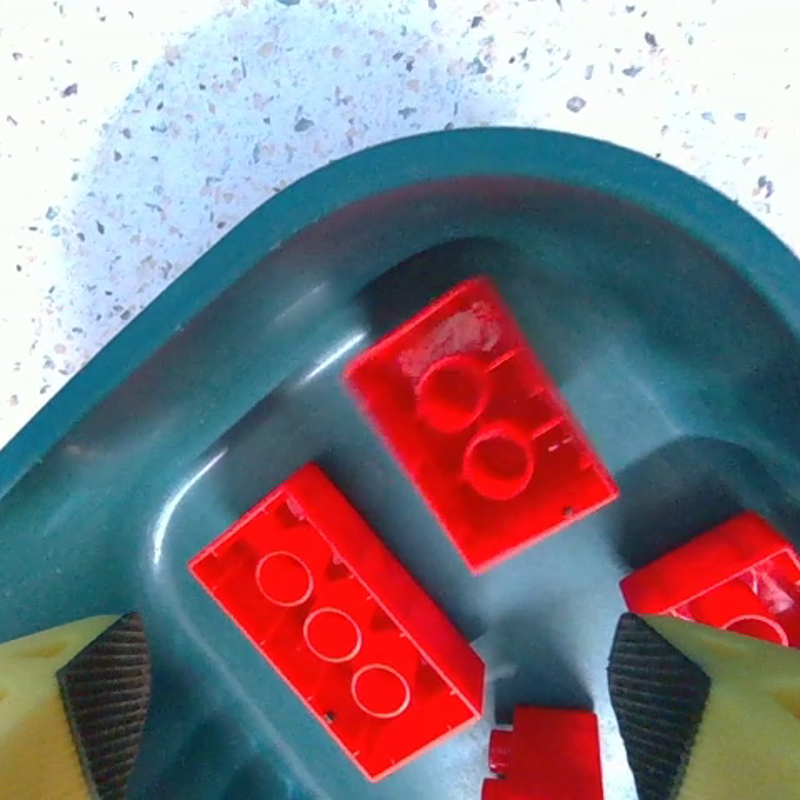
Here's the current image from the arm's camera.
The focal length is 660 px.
Q1. Range to the red lego at (305, 579), in cm? Leave out the unit.
A1. 13.8

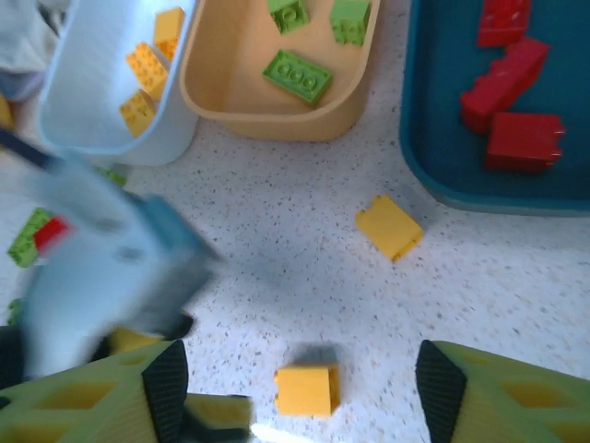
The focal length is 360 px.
Q2. Range to the red lego at (513, 73), in cm? Leave out the unit.
A2. 25.2

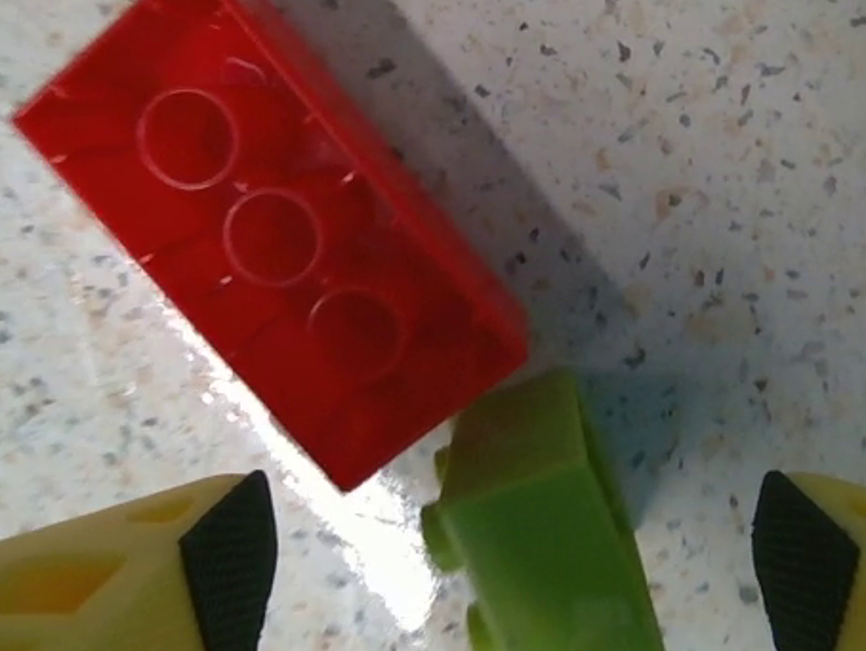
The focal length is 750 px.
Q3. Range to the green lego at (531, 516), in cm? Leave out the unit.
A3. 8.8

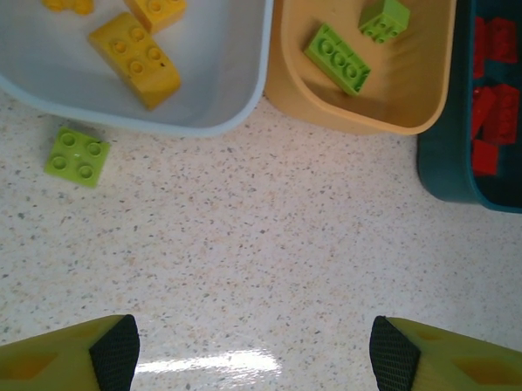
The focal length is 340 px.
Q4. Range to the yellow-orange lego at (124, 44), in cm? Leave out the unit.
A4. 22.5

